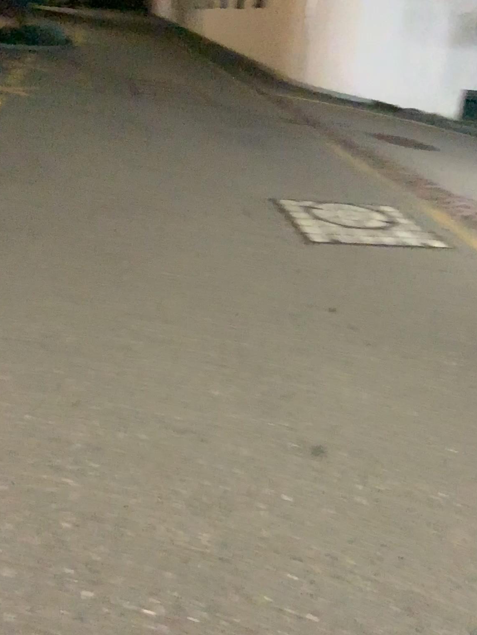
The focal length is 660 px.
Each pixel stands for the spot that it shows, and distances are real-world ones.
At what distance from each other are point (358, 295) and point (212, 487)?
78.2 inches

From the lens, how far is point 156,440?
2.29m

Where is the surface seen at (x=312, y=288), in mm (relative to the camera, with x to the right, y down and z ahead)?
(420, -163, 3793)

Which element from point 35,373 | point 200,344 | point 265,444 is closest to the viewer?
point 265,444

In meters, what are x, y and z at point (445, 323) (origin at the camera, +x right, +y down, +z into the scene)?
(1.13, 0.03, 3.61)

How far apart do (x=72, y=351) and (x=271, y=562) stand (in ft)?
4.35

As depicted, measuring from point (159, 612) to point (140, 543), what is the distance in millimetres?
237

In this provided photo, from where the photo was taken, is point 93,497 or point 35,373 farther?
point 35,373

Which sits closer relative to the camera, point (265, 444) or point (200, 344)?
point (265, 444)

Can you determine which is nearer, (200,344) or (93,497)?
(93,497)

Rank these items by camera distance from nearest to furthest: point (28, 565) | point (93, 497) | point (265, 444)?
point (28, 565) → point (93, 497) → point (265, 444)

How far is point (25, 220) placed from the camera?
13.6 feet

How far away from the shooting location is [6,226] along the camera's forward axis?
13.1ft

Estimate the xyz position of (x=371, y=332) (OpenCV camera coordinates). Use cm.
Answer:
(67, 8, 337)

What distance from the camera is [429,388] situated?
2913 mm

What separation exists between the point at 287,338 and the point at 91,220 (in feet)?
5.93

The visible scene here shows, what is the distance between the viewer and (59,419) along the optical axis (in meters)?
2.31

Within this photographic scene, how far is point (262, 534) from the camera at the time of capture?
1.94 metres

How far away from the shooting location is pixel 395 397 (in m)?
2.80

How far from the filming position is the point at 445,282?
419 centimetres

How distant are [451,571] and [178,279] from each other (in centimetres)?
220

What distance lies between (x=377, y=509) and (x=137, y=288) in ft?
5.98

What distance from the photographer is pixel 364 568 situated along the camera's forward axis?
1.87 metres
